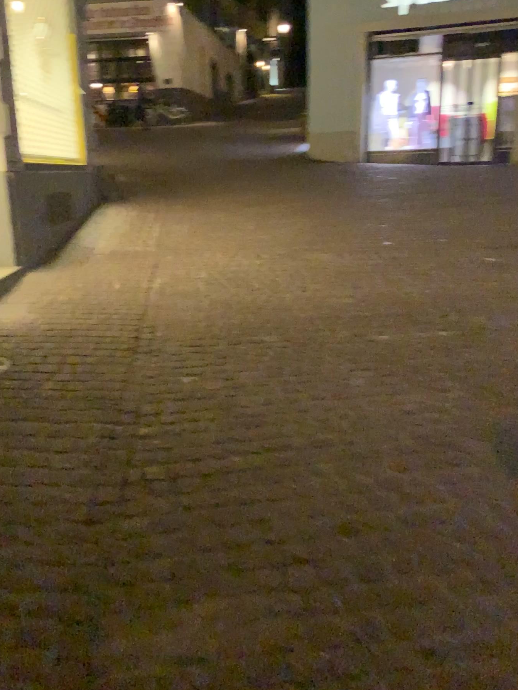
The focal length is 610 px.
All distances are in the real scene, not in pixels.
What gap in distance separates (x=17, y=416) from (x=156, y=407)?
24.3 inches

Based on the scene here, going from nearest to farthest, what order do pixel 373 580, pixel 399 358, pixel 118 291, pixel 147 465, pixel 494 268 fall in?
1. pixel 373 580
2. pixel 147 465
3. pixel 399 358
4. pixel 118 291
5. pixel 494 268

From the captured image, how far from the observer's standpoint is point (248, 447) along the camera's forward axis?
8.39 ft

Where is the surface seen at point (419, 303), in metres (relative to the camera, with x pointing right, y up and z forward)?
(1.11, 0.29, 4.23)

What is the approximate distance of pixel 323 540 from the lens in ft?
6.59

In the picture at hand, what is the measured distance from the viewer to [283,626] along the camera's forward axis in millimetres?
1684

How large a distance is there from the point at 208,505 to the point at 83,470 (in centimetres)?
54

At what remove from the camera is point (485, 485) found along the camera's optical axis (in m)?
2.27

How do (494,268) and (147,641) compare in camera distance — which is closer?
(147,641)

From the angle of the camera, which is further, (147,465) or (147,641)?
(147,465)

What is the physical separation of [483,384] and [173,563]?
1.86 m

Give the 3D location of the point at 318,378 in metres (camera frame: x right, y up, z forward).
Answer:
(0.31, -0.17, 3.17)

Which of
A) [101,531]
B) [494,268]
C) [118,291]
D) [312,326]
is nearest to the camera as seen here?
[101,531]

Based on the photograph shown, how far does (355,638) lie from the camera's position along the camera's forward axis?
165 centimetres

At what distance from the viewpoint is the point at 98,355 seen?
344 centimetres

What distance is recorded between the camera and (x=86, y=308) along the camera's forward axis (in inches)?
164

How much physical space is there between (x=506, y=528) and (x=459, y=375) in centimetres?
123

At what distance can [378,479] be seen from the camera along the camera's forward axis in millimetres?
2319

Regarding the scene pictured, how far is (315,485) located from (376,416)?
614 mm

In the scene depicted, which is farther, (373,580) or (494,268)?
(494,268)

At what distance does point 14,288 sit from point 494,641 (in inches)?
157

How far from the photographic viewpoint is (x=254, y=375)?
3216 millimetres

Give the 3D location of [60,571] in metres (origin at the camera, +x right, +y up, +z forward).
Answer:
(-0.61, -0.69, 1.88)
